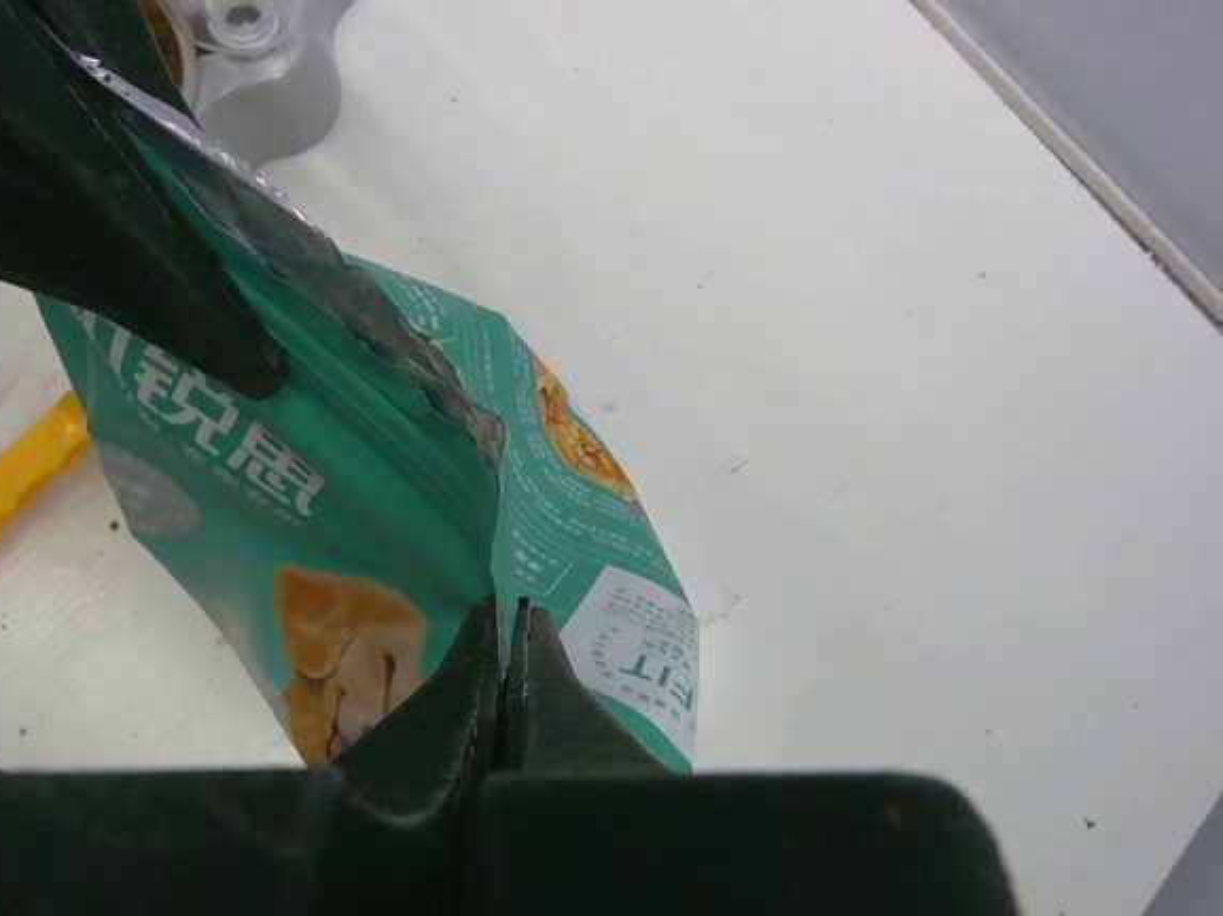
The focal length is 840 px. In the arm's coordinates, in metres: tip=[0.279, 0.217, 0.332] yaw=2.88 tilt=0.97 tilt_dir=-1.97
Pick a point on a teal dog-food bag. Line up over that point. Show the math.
Teal dog-food bag: at (420, 478)
Going straight down, the gripper lands at: (425, 601)
Offset right in the picture ≈ -0.017 m
Offset up in the picture ≈ 0.025 m
Picture right, in the arm's axes = (cos(yaw), sin(yaw)) = (cos(2.88), sin(2.88)) = (-0.966, 0.259)
Picture up, in the arm's axes = (-sin(yaw), cos(yaw)) = (-0.259, -0.966)
Move = offset right * picture right + offset up * picture up = -0.017 * (-0.966, 0.259) + 0.025 * (-0.259, -0.966) = (0.010, -0.029) m
Target = tip + move = (0.279, 0.217) + (0.010, -0.029) = (0.289, 0.188) m
Distance to move = sqrt(0.010^2 + (-0.029)^2) = 0.031 m
Lined up before moving (within 0.02 m)? 0.031 >= 0.02, so no
